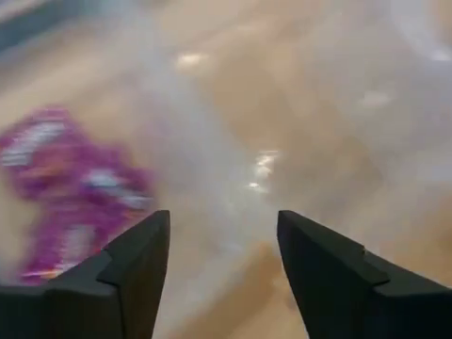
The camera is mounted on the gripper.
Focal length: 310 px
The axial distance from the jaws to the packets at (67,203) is 17.1cm.
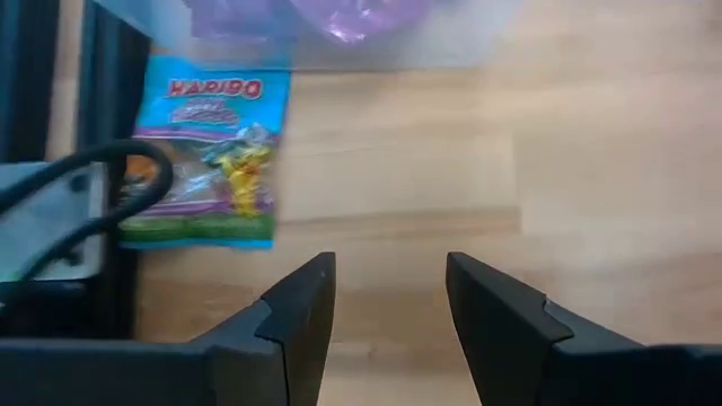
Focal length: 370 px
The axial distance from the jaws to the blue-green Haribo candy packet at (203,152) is 7.3cm.
